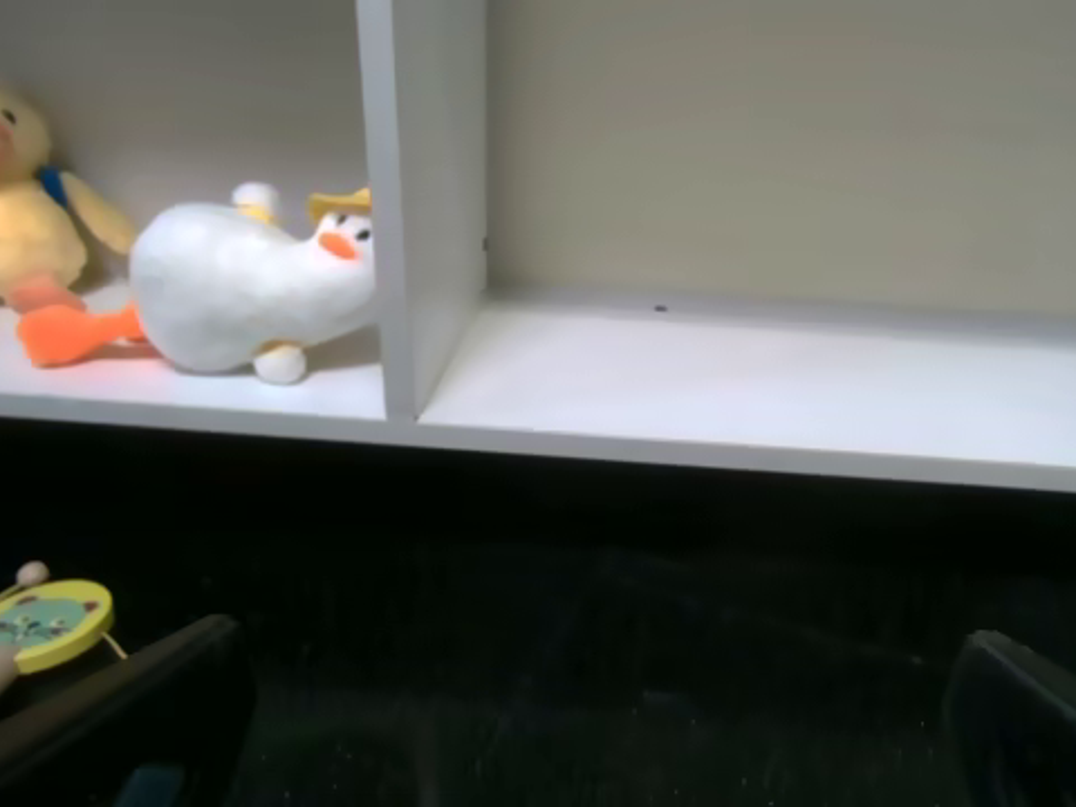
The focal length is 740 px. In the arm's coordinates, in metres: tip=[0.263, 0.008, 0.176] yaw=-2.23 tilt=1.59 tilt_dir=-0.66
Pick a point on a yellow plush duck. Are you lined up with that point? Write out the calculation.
Yellow plush duck: pixel (10, 249)
Spot straight below the gripper: below the image
Error right in the image: about -0.312 m
Error up in the image: about 0.293 m
Image right, in the arm's axes = (cos(yaw), sin(yaw)) = (cos(-2.23), sin(-2.23)) = (-0.612, -0.790)
Image up, in the arm's axes = (-sin(yaw), cos(yaw)) = (0.790, -0.612)
Move = error right * image right + error up * image up = -0.312 * (-0.612, -0.790) + 0.293 * (0.790, -0.612) = (0.422, 0.067) m
Target = tip + move = (0.263, 0.008) + (0.422, 0.067) = (0.685, 0.075) m
Length of the move = sqrt(0.422^2 + 0.067^2) = 0.427 m
Lined up (within 0.02 m)? 0.427 >= 0.02, so no
